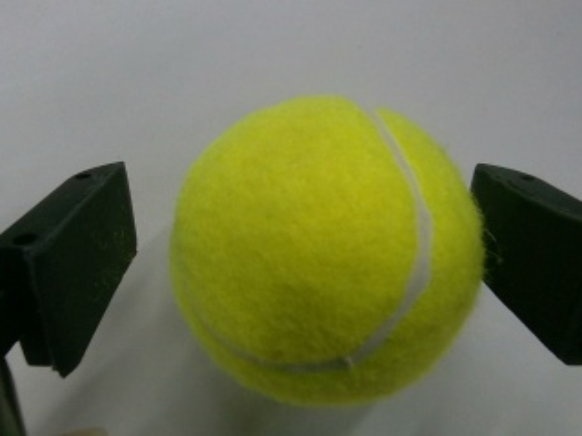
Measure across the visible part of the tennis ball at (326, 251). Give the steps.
Real span ≈ 5.6 cm
Edge pixels: (326, 97), (326, 404)
Span in the image = 404 - 97 = 307 px
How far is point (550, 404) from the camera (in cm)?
11.7
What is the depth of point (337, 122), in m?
0.07
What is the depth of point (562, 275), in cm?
7.2
